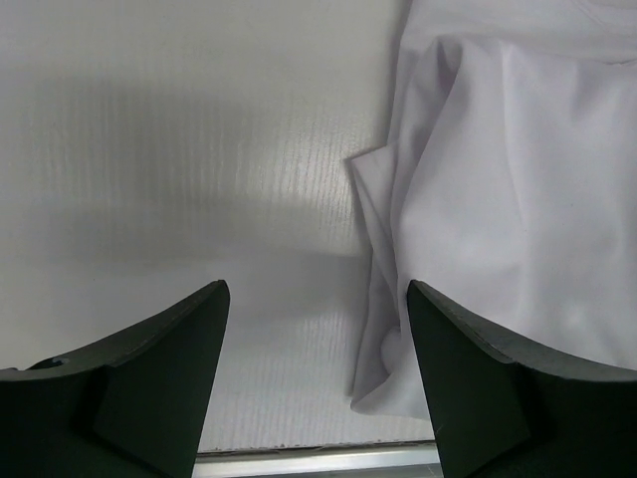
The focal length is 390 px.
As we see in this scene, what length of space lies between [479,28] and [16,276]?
0.720ft

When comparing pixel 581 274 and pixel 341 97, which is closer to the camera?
pixel 341 97

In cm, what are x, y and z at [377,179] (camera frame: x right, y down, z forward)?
(2.7, -2.9, 17.1)

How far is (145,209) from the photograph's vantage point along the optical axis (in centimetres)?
15.8

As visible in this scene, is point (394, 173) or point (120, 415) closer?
point (120, 415)

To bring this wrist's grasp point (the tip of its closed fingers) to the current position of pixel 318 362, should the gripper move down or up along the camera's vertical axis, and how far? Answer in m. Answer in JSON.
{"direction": "down", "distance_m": 0.039}

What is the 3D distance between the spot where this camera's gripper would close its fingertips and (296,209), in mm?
38

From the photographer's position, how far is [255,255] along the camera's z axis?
169 mm

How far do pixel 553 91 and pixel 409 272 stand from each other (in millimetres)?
107

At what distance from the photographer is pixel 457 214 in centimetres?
16.6

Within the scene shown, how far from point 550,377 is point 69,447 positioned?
77 millimetres

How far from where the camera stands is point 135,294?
0.17 meters

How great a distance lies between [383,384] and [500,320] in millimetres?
66

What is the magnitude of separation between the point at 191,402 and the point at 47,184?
0.10m

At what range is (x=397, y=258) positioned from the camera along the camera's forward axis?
0.531ft

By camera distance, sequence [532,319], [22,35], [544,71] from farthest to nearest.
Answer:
1. [532,319]
2. [544,71]
3. [22,35]

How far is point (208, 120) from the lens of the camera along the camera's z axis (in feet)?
0.51

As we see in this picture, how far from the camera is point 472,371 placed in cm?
9.0

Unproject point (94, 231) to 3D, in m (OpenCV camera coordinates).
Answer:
(-0.089, -0.006, 0.157)

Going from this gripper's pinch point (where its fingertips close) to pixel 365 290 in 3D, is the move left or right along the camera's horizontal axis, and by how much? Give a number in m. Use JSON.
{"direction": "right", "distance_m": 0.025}

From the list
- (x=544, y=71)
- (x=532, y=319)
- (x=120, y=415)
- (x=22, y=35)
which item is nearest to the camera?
(x=120, y=415)

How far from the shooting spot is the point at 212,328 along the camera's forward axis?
0.13m

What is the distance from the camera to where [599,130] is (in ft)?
0.59

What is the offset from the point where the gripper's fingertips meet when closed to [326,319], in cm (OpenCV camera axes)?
(0.7, 1.7, 3.3)

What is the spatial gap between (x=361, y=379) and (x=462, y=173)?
10.6 centimetres

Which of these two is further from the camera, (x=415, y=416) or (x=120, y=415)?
(x=415, y=416)

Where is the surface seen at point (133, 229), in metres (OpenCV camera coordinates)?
(-0.074, -0.007, 0.159)
